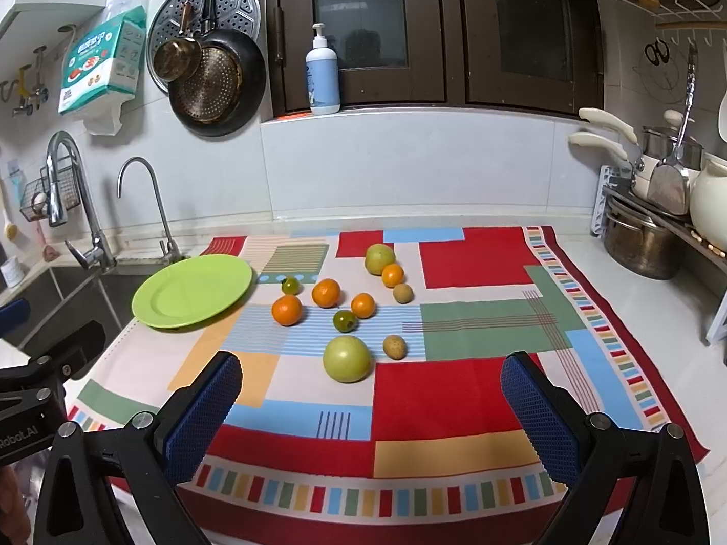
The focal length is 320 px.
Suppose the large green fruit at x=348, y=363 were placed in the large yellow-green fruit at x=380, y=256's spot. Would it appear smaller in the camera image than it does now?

yes

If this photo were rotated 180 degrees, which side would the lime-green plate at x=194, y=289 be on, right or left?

right

